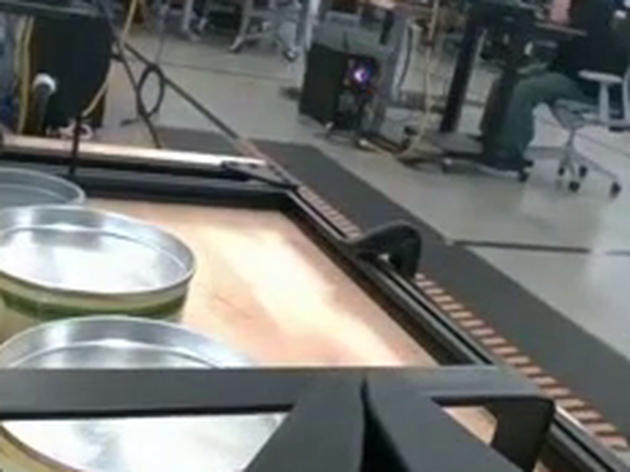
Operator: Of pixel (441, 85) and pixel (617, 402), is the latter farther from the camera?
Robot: no
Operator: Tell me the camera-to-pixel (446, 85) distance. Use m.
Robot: 4.66
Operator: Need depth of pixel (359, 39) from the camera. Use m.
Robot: 4.33
